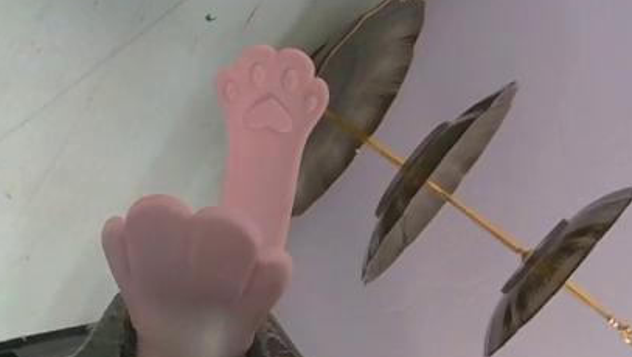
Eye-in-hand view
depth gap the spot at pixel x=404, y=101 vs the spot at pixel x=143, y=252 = 690mm
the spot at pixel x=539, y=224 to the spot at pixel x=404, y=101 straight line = 197mm
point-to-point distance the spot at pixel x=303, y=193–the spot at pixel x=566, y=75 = 301mm
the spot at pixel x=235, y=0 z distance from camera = 421mm
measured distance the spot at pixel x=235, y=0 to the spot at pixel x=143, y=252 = 340mm
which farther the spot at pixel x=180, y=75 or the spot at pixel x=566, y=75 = the spot at pixel x=566, y=75
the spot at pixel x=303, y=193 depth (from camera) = 694mm
